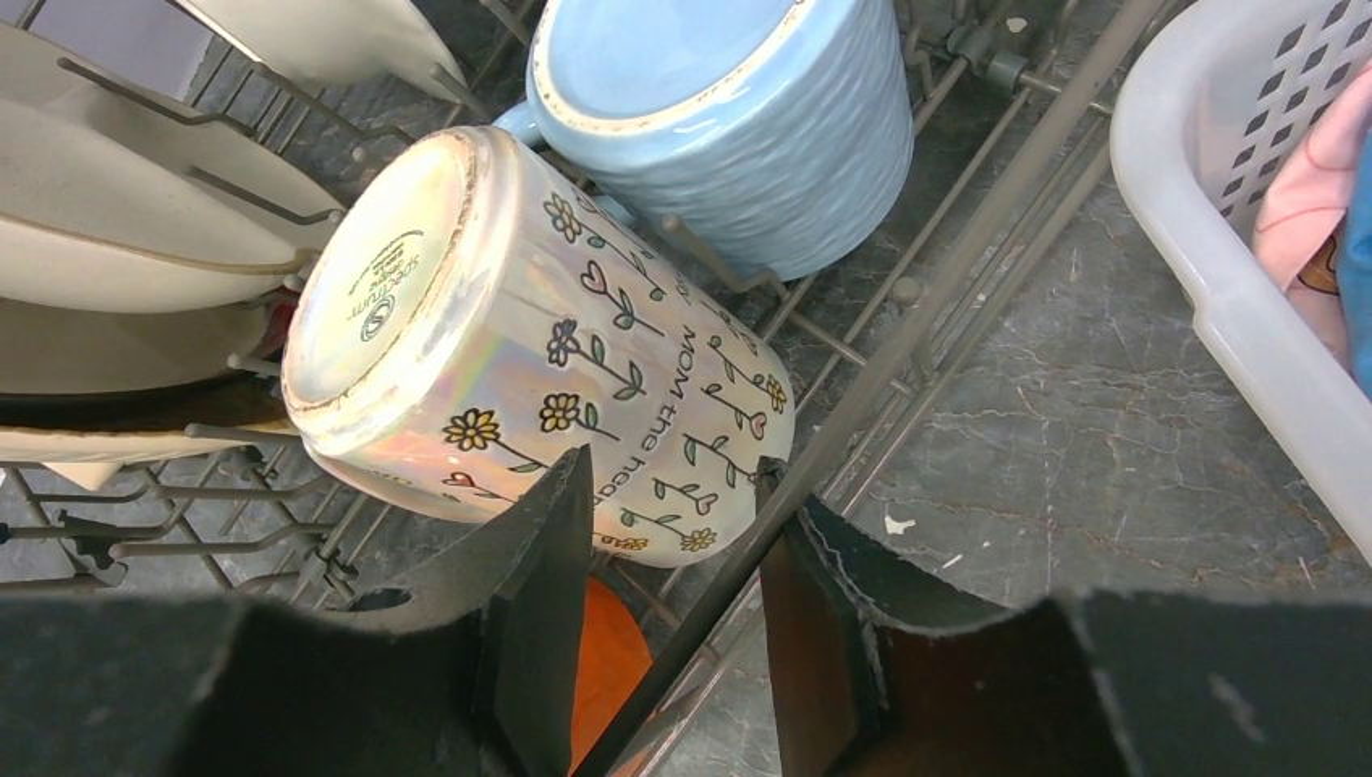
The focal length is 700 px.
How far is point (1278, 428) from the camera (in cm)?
14.4
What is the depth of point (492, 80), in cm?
36.5
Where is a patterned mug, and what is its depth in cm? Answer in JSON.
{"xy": [507, 339], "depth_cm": 14.6}
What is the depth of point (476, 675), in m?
0.061
